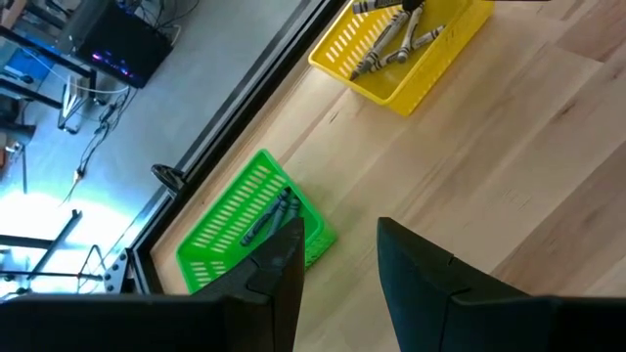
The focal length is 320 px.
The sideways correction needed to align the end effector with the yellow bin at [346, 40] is 0.022 m right.
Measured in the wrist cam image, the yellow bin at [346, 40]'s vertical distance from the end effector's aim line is 0.078 m up.
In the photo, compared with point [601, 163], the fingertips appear lower.
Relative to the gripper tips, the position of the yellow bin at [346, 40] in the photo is higher.
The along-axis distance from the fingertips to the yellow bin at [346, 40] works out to 0.259 m.
